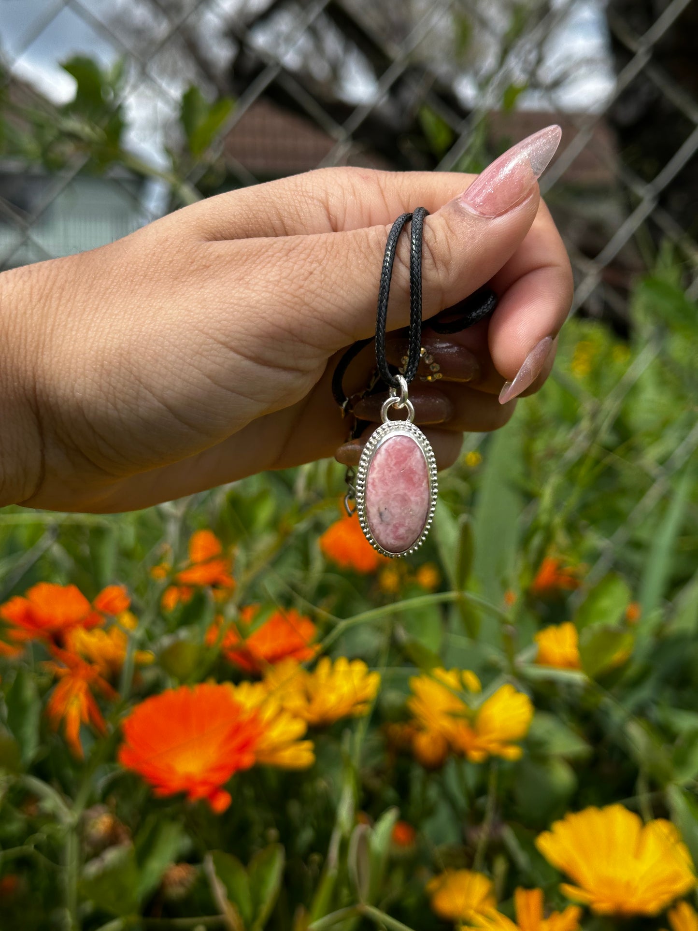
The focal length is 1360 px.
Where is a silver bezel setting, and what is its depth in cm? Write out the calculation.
Position in the image: (363, 476)
Edge pixels: (393, 558), (398, 420)
Size in pixels = sqrt((398 - 393)**2 + (558 - 420)**2) = 138 px
Physical size ~ 3.3 cm
Depth = focal length * physical size / size in pixels = 1360 * 3.3 / 138 = 32.5 cm
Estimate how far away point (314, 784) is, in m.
0.414
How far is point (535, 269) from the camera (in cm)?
34.8
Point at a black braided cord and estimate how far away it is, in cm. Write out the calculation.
Position in the image: (414, 339)
Edge pixels: (345, 413), (427, 212)
Size in pixels = sqrt((427 - 345)**2 + (413 - 212)**2) = 217 px
Physical size ~ 5.3 cm
Depth = focal length * physical size / size in pixels = 1360 * 5.3 / 217 = 33.2 cm
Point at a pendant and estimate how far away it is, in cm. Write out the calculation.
Position in the image: (396, 482)
Edge pixels: (393, 557), (398, 376)
Size in pixels = sqrt((398 - 393)**2 + (557 - 376)**2) = 181 px
Physical size ~ 4.3 cm
Depth = focal length * physical size / size in pixels = 1360 * 4.3 / 181 = 32.3 cm
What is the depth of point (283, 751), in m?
0.385
